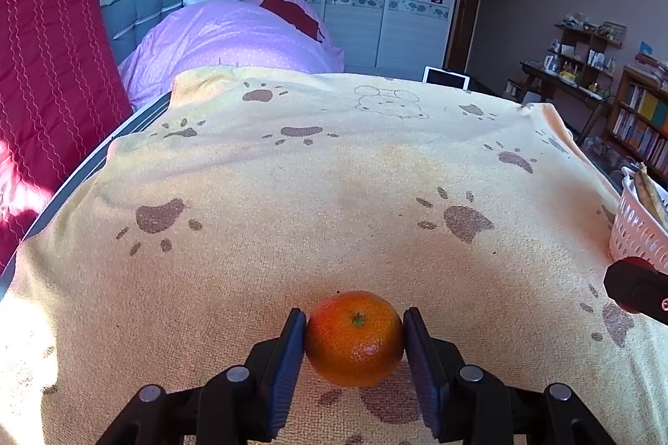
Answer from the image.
Q: Do you know how wide the mandarin at (353, 334) is? Use a full sentence.
A: The span of the mandarin at (353, 334) from edge to edge is 0.037 m.
Q: i need the depth for the mandarin at (353, 334)
Use a full sentence.
A: From the lens, the mandarin at (353, 334) is about 0.104 m away.
